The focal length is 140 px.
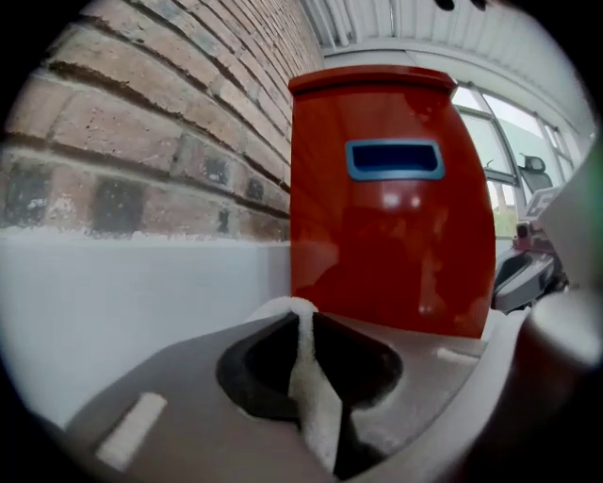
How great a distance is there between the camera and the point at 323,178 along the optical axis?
0.369 feet

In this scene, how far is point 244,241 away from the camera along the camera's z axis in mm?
189

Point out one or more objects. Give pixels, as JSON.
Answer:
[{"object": "cloth", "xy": [311, 397]}]

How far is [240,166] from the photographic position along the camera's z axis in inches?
6.79

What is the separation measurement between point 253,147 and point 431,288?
275 mm

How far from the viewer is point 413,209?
0.281ft

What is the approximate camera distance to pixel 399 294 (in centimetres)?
9.1

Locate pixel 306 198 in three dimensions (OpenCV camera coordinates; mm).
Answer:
(4, -39, 119)

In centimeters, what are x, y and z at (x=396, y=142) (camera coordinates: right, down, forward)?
(7.2, -7.8, 8.5)

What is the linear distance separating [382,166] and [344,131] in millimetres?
47

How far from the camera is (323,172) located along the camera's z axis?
0.112 metres

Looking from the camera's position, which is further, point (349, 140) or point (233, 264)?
point (233, 264)

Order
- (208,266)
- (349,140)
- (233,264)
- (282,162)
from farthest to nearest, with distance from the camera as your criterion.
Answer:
(282,162), (233,264), (208,266), (349,140)

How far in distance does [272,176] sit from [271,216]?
7.5cm

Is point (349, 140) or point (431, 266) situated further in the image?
point (349, 140)

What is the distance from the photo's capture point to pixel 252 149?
0.191 meters

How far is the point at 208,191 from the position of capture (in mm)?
133

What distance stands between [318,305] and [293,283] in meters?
0.029
